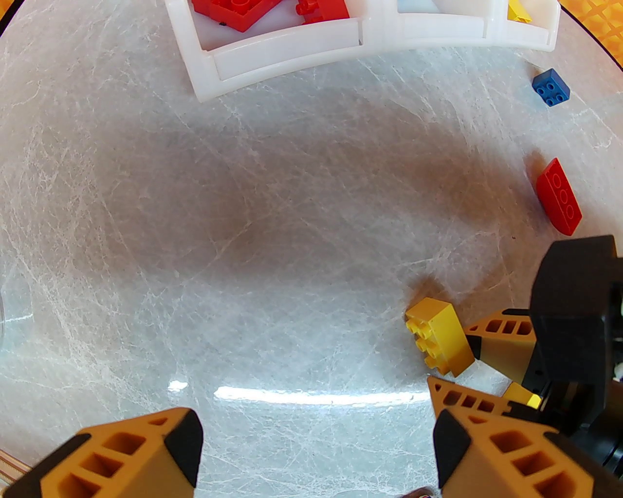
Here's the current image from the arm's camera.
Input: Listing the yellow brick at pixel (433,322) and the blue lego at pixel (548,83) by position from left to right, someone accidentally reversed the order. Which ended up first, the yellow brick at pixel (433,322) or the blue lego at pixel (548,83)?
Output: the blue lego
Input: Suppose the gripper picks items starting from the bottom of the frame and working up. Which of the blue lego at pixel (548,83) or the yellow brick at pixel (433,322) does it pick second?
Output: the blue lego
Input: If the image were flipped so that left becomes right, which side of the blue lego at pixel (548,83) would the yellow brick at pixel (433,322) be on, left or right?
Output: right
Input: Which side edge of the image is the red lego at pixel (555,192) not close to, right or left?
Output: left
Input: If I add a logo on one half, which half makes it overlap the red lego at pixel (555,192), right or left?
Output: right
